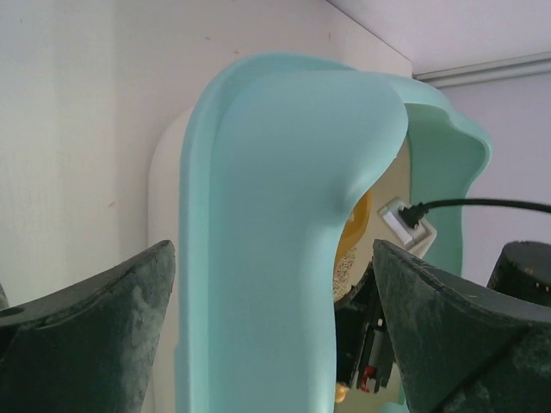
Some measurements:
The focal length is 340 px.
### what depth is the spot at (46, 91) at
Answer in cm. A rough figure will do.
Approximately 20 cm.

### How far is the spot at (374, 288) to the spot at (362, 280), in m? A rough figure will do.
0.01 m or so.

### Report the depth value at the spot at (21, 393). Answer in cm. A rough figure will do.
Approximately 6 cm.

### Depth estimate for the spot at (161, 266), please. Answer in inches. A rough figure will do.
5 in from the camera.

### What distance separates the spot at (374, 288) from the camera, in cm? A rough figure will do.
26 cm or so.

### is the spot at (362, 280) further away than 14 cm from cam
Yep.

